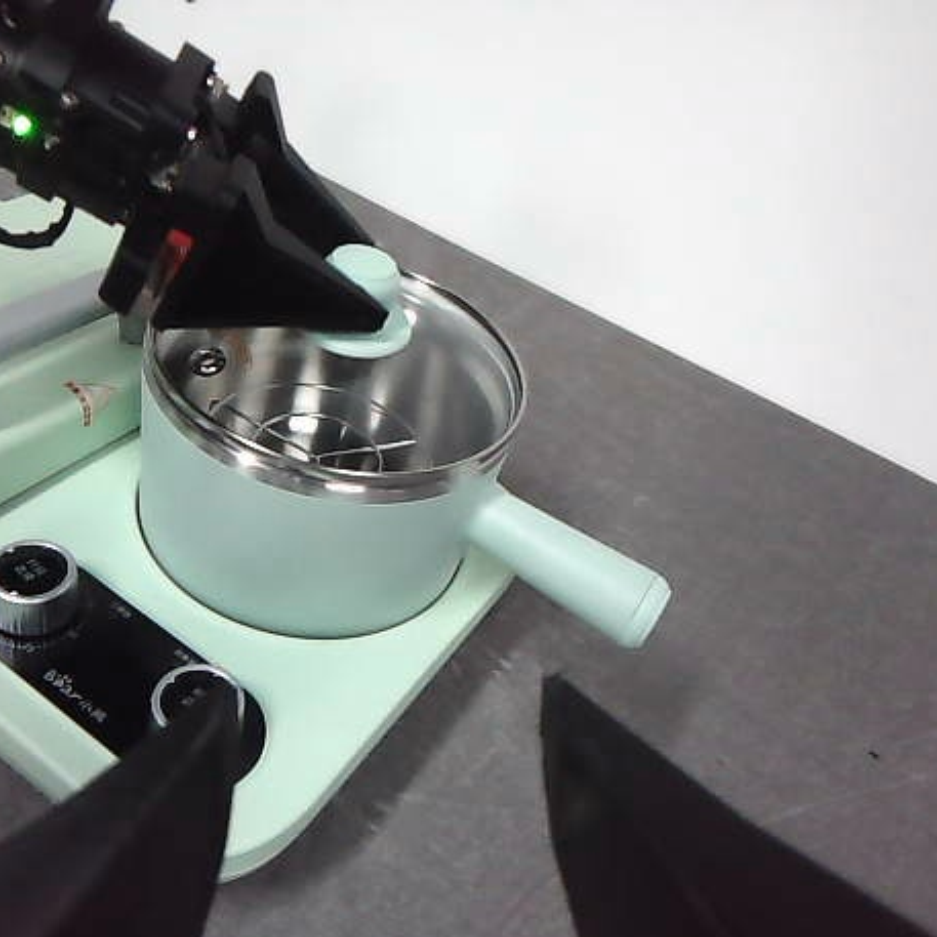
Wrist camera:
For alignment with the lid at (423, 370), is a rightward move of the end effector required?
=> yes
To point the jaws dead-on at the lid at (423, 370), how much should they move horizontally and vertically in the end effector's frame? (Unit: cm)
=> right: 1.6 cm, down: 3.1 cm
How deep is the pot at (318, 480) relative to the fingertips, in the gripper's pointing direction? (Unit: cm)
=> 20.0 cm
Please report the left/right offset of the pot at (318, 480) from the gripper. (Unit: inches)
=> left: 1.0 in
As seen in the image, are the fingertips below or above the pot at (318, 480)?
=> below
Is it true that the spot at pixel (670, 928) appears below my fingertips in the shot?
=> yes
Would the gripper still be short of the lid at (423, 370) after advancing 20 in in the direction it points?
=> no
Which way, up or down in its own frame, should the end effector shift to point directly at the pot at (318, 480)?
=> down
